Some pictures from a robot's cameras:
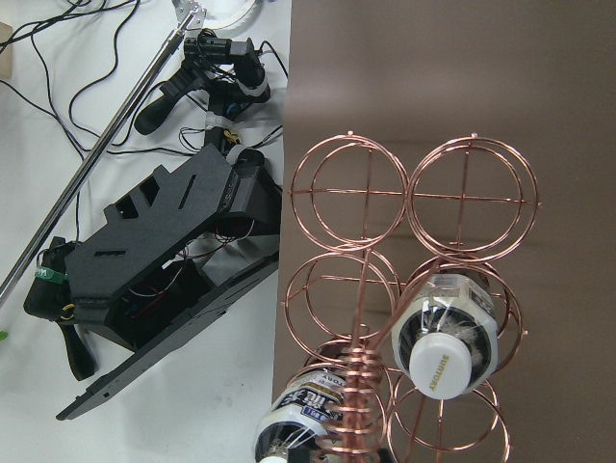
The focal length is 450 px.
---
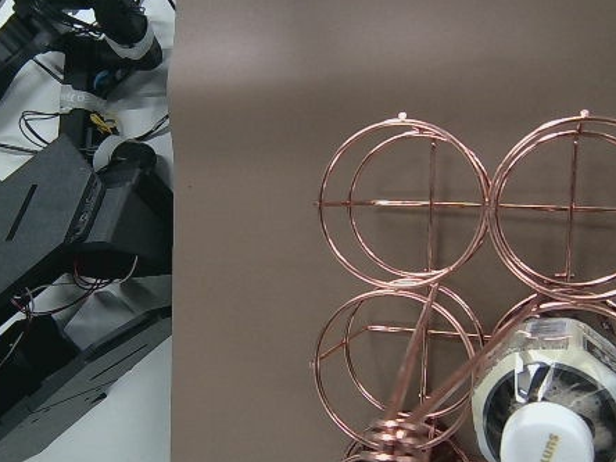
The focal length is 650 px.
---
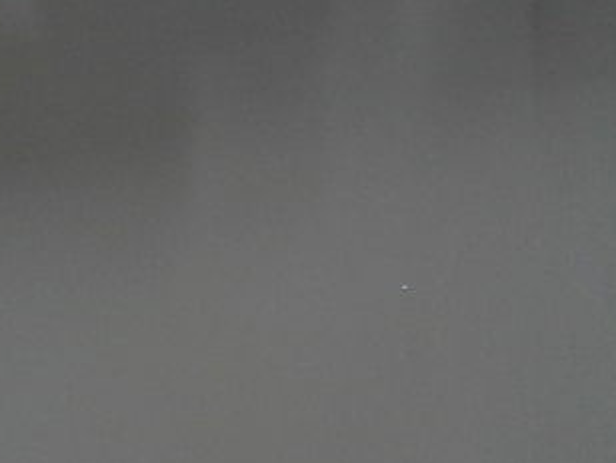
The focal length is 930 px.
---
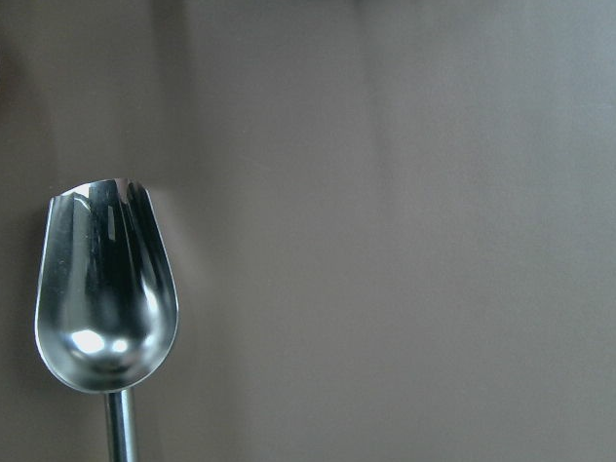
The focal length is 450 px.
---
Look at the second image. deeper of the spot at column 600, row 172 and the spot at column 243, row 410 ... The spot at column 243, row 410
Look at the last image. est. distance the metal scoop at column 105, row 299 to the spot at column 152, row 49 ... 18.4 centimetres
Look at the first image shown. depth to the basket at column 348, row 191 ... 50.9 centimetres
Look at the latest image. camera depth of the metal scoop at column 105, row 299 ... 31.5 centimetres
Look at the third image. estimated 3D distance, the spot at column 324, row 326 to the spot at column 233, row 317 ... 3.6 centimetres
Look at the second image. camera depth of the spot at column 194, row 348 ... 48.9 centimetres
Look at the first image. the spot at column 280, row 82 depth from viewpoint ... 63.7 centimetres
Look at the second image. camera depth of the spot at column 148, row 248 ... 50.7 centimetres
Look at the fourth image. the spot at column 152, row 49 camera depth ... 32.9 centimetres
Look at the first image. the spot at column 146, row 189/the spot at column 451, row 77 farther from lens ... The spot at column 146, row 189
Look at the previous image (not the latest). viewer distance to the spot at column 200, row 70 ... 37.7 centimetres
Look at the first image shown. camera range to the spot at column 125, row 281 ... 50.7 centimetres
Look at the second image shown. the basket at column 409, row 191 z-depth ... 44.8 centimetres
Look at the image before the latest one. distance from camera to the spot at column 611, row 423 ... 35.8 centimetres
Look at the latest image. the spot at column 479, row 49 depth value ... 33.0 centimetres
